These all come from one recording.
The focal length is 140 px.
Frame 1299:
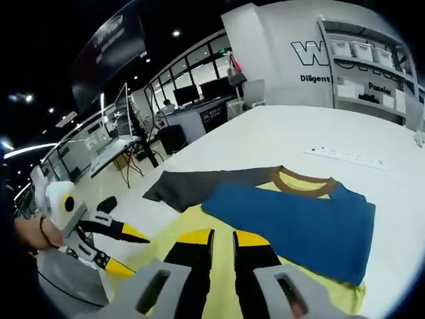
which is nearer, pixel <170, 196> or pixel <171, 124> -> Pixel <170, 196>
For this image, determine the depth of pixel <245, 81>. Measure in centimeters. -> 215 centimeters
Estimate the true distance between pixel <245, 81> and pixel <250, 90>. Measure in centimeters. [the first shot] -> 28 centimeters
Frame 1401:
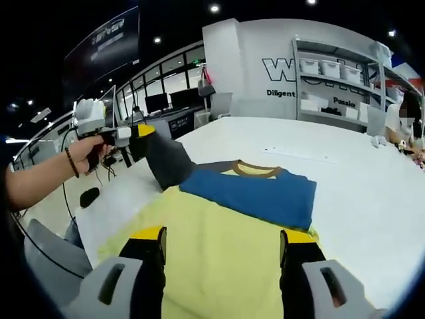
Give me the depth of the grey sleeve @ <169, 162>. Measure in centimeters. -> 33 centimeters
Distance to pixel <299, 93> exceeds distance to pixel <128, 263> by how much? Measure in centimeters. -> 148 centimeters
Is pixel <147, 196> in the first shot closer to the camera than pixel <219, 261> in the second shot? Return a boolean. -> False
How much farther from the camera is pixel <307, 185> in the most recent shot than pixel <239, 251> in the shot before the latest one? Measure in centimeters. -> 20 centimeters
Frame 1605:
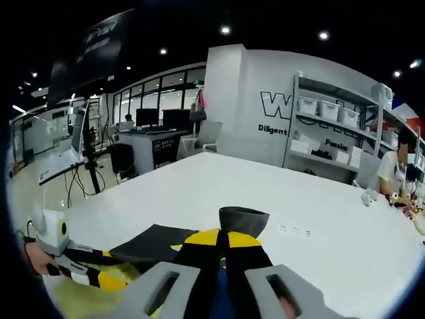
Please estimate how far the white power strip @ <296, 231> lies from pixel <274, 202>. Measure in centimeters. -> 16 centimeters
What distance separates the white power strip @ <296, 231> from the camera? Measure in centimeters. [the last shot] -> 33 centimeters
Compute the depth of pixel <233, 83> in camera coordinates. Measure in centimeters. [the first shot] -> 218 centimeters
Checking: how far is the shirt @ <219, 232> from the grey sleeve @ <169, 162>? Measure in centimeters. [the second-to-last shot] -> 21 centimeters
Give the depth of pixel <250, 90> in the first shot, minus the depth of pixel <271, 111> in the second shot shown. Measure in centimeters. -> 99 centimeters
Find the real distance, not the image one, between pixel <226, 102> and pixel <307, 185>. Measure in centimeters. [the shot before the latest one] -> 218 centimeters
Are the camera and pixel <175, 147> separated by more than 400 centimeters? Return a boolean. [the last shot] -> False
